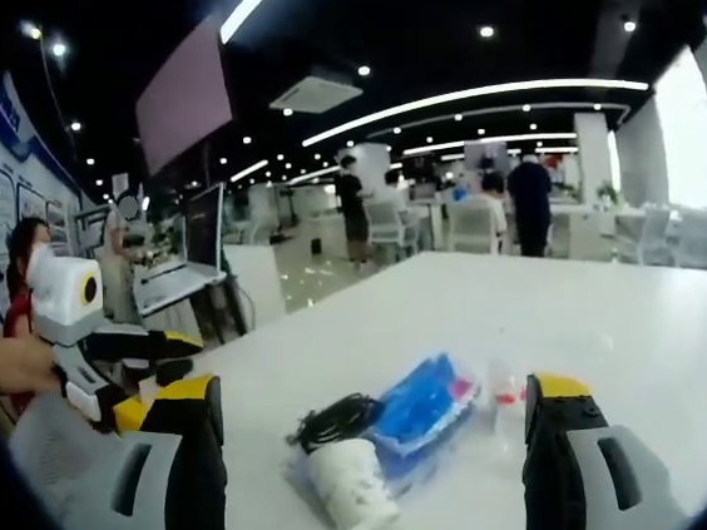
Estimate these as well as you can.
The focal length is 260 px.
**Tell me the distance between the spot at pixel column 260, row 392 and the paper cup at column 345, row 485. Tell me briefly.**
~27.7 cm

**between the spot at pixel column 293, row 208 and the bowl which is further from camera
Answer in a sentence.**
This photo doesn't show any bowl.

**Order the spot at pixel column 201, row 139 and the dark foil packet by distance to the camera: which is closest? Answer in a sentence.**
The camera can't see the dark foil packet from here.

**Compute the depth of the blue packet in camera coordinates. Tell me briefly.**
27.3 cm, roughly.

